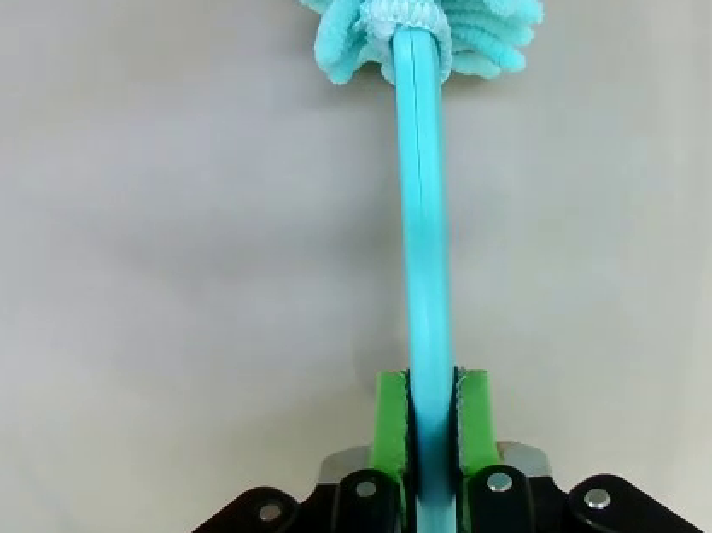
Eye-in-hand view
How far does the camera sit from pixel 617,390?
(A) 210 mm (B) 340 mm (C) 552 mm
(A) 210 mm
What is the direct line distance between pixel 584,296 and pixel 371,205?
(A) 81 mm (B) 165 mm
(A) 81 mm
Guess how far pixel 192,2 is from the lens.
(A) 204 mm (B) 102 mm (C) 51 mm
(A) 204 mm
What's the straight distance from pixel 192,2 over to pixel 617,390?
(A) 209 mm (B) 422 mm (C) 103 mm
(A) 209 mm
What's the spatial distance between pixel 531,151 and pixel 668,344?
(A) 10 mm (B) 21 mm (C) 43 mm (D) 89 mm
(D) 89 mm
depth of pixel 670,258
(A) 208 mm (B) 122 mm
(A) 208 mm
